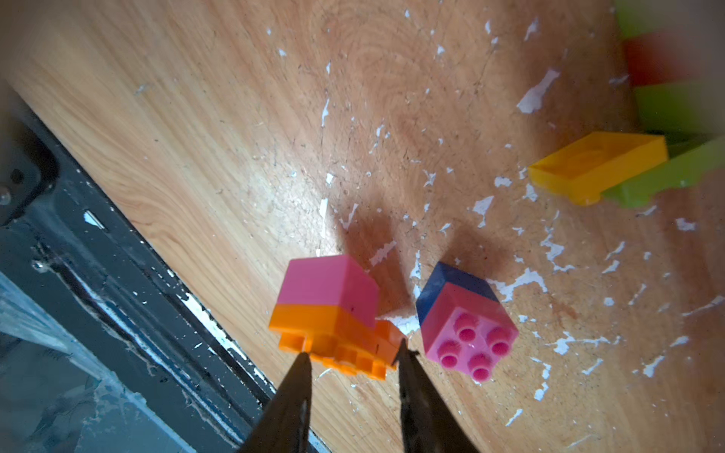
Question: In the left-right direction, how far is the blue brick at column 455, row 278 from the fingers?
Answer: 53 millimetres right, more or less.

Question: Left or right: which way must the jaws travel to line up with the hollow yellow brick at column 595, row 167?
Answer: My answer: right.

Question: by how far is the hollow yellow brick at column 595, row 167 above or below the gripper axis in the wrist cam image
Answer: You need 62 millimetres up.

